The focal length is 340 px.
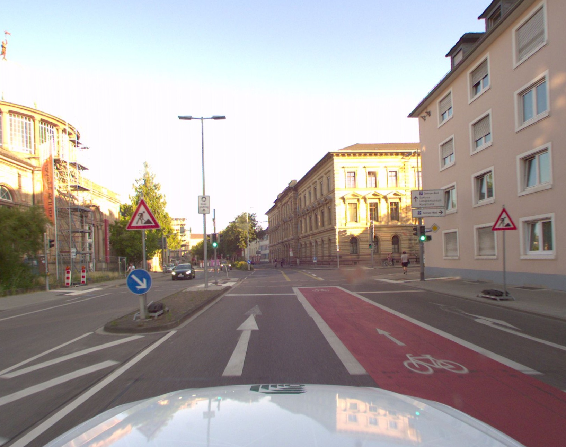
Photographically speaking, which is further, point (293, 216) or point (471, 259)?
point (293, 216)

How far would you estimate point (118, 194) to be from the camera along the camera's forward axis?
144ft

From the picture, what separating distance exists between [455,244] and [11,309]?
72.9ft

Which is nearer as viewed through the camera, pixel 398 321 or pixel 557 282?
pixel 398 321

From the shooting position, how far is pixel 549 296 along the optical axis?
438 inches

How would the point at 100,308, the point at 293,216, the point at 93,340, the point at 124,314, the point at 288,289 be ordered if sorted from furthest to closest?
the point at 293,216 > the point at 288,289 > the point at 100,308 > the point at 124,314 > the point at 93,340

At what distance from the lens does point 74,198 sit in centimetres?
3345

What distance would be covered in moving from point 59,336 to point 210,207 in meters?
13.0

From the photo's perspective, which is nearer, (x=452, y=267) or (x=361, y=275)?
(x=452, y=267)

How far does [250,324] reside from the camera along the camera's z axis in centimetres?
755

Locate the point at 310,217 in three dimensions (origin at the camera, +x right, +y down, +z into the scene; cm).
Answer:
(488, -97, 6242)

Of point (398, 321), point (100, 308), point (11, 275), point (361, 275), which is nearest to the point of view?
point (398, 321)

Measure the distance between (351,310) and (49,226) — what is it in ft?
74.8

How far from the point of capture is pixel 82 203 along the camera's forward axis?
3190 cm

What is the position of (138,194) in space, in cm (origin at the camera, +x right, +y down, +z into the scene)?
(-2644, -509, 6110)

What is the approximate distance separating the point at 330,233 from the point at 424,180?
27782 millimetres

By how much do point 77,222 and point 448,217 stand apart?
3333 cm

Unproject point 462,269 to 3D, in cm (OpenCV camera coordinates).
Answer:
(994, 260, 1884)

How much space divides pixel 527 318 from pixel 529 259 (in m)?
7.27

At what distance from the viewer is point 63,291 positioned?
65.8ft

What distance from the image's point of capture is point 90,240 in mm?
36434

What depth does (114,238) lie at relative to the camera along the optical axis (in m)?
38.4

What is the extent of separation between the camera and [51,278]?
2260cm
